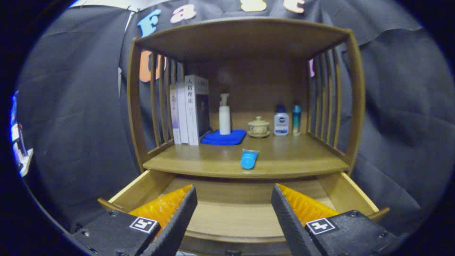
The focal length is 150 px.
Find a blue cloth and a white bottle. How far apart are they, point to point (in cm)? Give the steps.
Blue cloth: at (212, 139), depth ≈ 53.1 cm
White bottle: at (224, 108), depth ≈ 59.2 cm
Offset across the image ≈ 13.9 cm
Depth offset = 59.2 - 53.1 = 6.1 cm
Total distance = sqrt(offset across the image^2 + depth offset^2) = sqrt(13.9^2 + 6.1^2) = 15.2 cm
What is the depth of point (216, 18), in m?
0.660
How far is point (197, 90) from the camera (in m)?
0.492
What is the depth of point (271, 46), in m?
0.407
